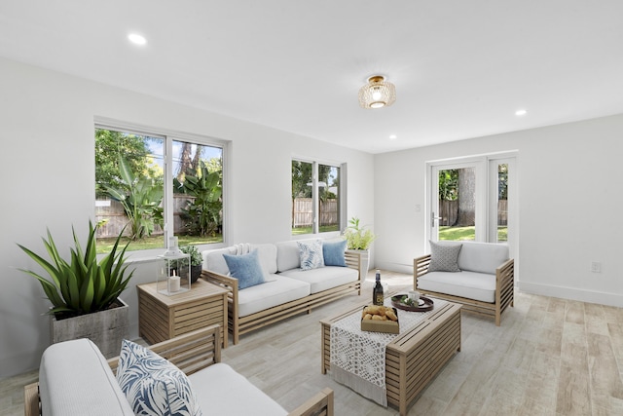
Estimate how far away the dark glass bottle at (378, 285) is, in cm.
259.2
